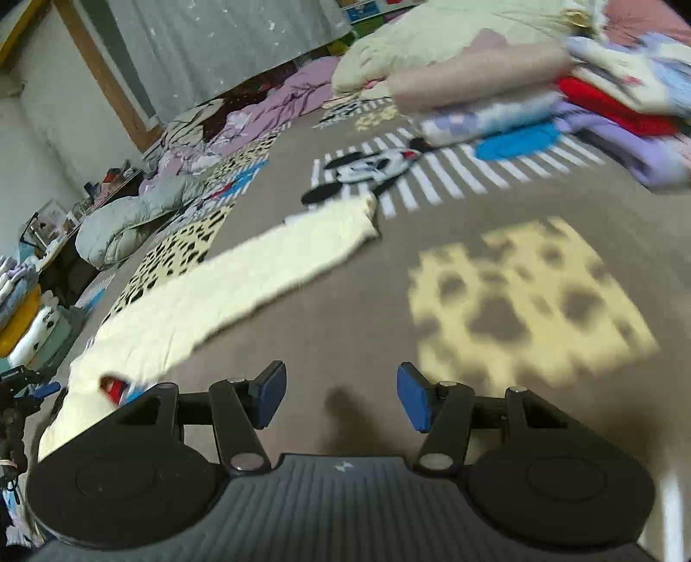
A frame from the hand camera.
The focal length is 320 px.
From the camera, how far is the brown patterned blanket @ (432, 268)? Roughly is fine.
=> 23 cm
Please determine how far apart the brown patterned blanket @ (432, 268) and the spot @ (242, 281) are. Roughly is fine.
=> 19 cm
i need the depth for the spot at (413, 101)
Roughly is fine.
=> 32 cm
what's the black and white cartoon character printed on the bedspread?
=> a Mickey Mouse-style figure
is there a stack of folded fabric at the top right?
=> yes, there is
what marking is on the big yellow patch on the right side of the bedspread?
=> dark, blurry spots
I want to know how far the spot @ (242, 281) is from the camera. Roughly is fine.
=> 32 cm
